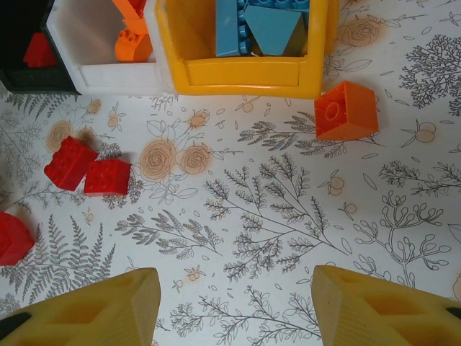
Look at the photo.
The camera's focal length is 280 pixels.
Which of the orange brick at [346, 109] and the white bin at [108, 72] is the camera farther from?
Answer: The white bin.
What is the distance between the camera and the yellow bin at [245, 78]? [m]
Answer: About 0.210 metres.
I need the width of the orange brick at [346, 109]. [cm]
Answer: About 4.2 centimetres.
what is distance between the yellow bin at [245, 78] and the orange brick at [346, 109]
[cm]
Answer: About 7.6 centimetres.
